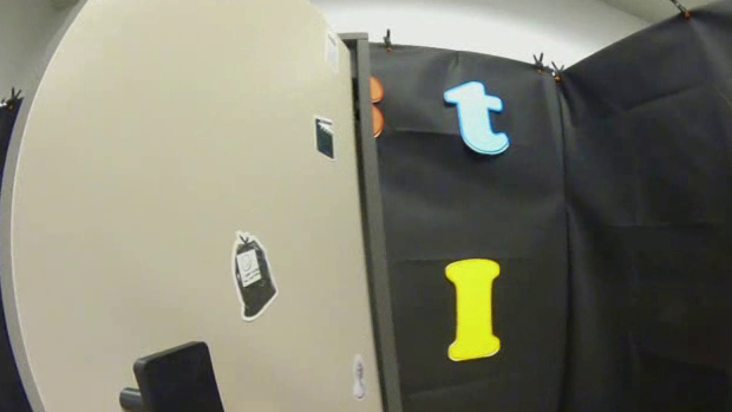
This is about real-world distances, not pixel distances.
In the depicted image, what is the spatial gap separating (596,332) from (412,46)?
1.207 metres

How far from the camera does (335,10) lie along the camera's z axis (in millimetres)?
1210

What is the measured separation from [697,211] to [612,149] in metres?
0.379

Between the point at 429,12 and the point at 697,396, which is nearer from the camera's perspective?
the point at 697,396

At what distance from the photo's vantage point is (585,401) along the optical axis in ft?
3.126

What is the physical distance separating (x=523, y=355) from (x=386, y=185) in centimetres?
75.0

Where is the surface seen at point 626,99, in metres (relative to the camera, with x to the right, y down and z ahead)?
(0.703, -0.400, 0.889)

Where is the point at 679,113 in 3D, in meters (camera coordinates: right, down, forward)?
(0.718, -0.317, 0.687)

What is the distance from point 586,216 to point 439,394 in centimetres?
80.0

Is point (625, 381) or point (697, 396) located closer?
point (697, 396)

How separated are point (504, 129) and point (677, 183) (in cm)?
57.8

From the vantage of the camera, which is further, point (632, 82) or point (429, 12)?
point (429, 12)

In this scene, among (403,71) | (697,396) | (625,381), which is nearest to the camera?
(697,396)

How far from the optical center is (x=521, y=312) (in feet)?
3.589

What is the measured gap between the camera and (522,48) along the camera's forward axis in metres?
1.305

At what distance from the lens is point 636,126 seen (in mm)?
855

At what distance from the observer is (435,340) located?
41.08 inches

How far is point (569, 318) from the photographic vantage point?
1.101 metres

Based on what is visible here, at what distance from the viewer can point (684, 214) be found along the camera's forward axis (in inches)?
27.22

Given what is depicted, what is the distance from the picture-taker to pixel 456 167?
111.9 cm

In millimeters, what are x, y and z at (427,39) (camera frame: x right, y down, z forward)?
(190, -690, 1248)

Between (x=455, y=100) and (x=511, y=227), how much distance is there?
0.484m

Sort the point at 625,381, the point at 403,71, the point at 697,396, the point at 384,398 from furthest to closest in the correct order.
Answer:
the point at 403,71, the point at 625,381, the point at 697,396, the point at 384,398
